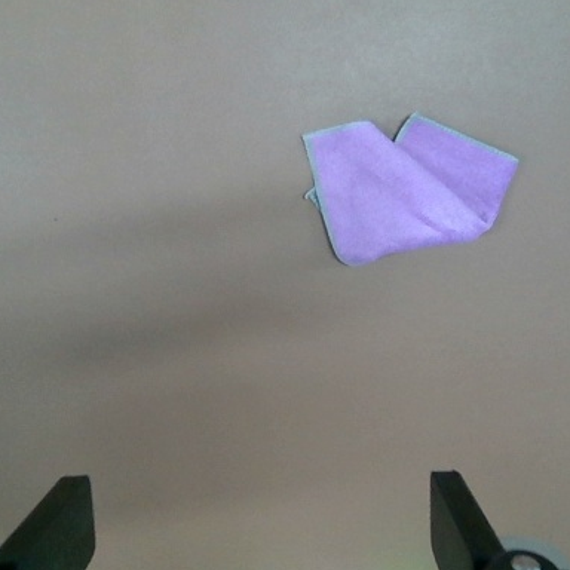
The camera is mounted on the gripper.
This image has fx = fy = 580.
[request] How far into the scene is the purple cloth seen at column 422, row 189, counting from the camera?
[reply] 21.3 in
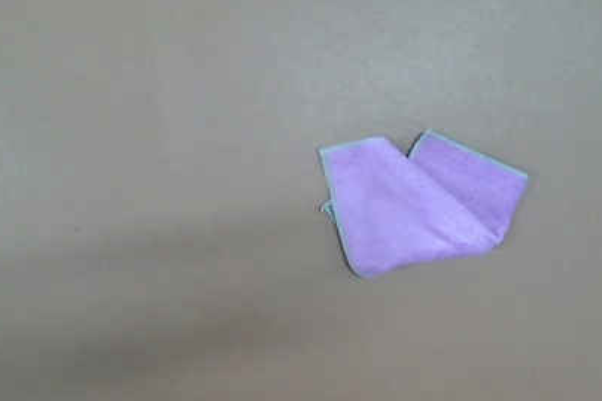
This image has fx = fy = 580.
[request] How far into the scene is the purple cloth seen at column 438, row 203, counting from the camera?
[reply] 22.1 in
